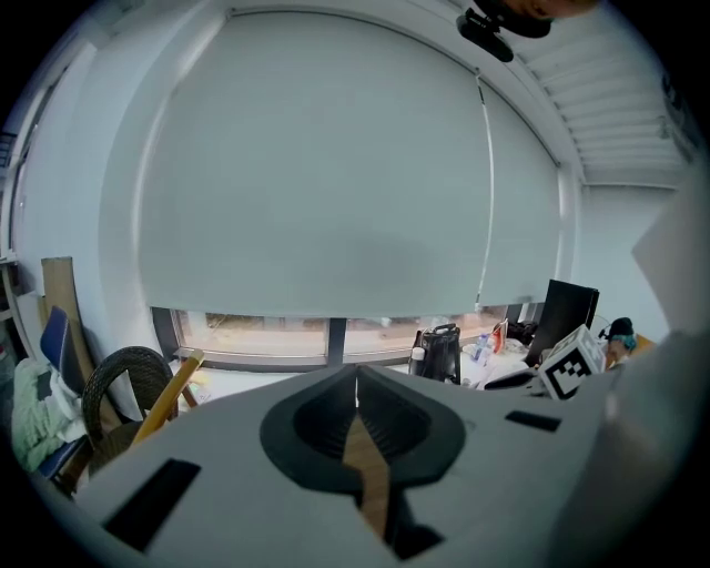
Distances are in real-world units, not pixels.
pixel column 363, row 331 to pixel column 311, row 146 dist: 103cm
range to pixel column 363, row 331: 109cm
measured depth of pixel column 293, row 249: 57cm
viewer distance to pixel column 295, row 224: 55cm
